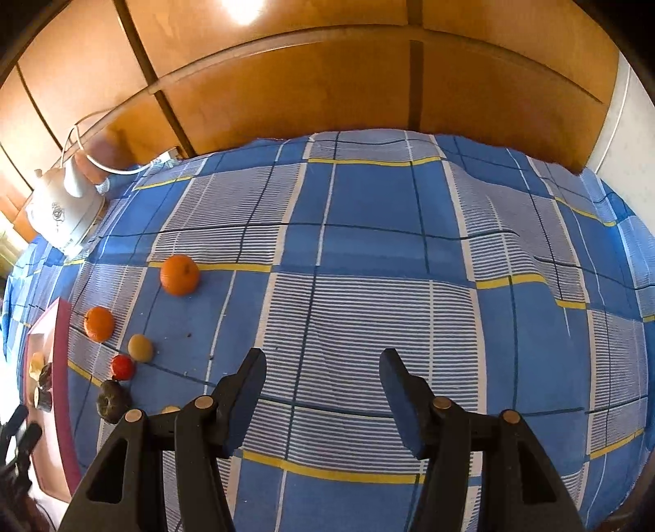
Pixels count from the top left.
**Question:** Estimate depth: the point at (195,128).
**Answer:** ~325 mm

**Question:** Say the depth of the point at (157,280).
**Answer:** ~237 mm

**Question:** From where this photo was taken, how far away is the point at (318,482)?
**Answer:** ~133 mm

